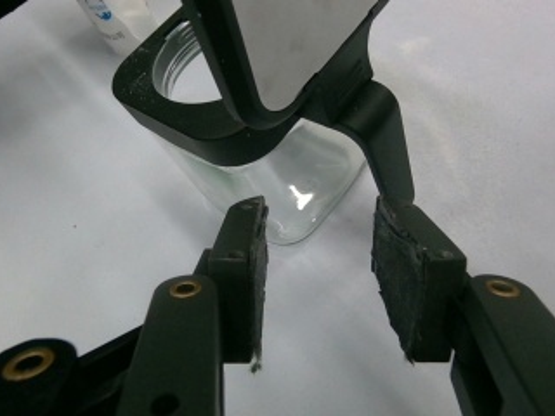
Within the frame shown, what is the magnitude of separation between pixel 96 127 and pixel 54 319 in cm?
13.4

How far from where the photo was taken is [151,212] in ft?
0.690

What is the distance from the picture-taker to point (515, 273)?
0.139m

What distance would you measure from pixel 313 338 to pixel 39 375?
0.362 feet

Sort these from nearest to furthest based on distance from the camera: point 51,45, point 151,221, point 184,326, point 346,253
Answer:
point 184,326, point 346,253, point 151,221, point 51,45

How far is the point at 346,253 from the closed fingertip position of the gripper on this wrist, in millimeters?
56

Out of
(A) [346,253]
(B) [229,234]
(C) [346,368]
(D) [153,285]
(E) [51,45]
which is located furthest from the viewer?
(E) [51,45]

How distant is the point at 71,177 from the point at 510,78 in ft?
0.853

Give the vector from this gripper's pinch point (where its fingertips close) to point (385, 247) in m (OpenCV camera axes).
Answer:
(0.014, 0.001, -0.018)

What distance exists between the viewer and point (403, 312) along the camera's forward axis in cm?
8.3

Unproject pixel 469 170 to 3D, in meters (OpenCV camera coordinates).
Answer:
(0.086, -0.017, 0.165)

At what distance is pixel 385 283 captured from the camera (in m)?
0.095

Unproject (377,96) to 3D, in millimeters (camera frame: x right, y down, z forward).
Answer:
(29, -33, 109)

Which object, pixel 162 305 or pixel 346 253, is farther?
pixel 346 253

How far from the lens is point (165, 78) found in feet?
0.473

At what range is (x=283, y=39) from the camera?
0.072 m

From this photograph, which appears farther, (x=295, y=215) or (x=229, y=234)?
(x=295, y=215)

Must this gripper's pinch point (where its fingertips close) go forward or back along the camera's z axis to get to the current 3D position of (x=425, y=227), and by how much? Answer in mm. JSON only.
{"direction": "back", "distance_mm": 29}

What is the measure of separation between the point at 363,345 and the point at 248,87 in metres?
0.111

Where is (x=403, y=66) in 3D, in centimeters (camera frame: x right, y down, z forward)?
(7.0, -7.9, 20.8)

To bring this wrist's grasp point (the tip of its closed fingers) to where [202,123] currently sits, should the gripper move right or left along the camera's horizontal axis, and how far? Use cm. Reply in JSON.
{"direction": "left", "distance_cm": 3.5}

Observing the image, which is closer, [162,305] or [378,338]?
[162,305]

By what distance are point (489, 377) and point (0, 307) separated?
0.782ft

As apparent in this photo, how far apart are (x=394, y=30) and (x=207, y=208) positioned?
0.155 metres

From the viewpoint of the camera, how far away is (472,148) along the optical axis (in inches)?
6.69

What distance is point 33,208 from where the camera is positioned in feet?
0.793

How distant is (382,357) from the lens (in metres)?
0.138
